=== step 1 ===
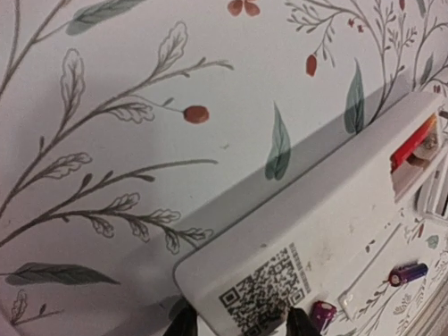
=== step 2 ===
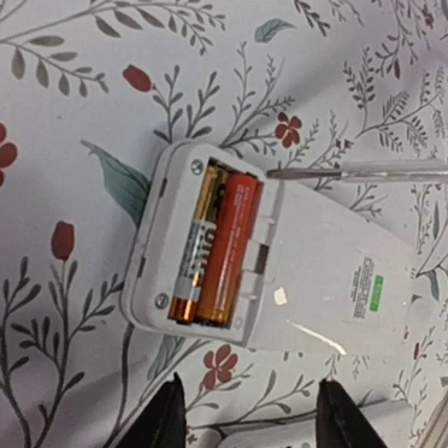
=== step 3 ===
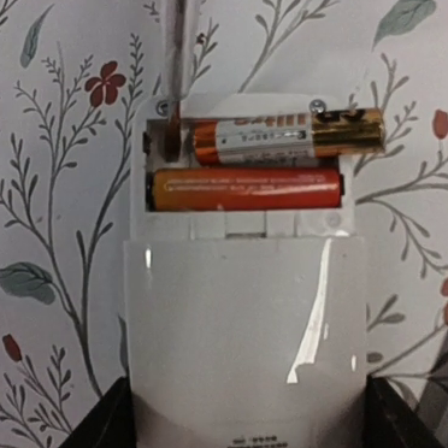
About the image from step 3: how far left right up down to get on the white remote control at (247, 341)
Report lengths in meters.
Left: 0.001 m, up: 0.022 m.
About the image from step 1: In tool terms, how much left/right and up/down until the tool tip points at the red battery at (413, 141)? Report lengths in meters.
Right: 0.072 m, up: 0.047 m.
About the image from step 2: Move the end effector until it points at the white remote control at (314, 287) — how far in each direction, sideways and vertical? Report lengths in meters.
Right: 0.021 m, up: 0.001 m.
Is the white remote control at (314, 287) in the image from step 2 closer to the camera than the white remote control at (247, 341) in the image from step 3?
No.
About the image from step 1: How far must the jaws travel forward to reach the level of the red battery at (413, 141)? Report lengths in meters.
0.046 m.
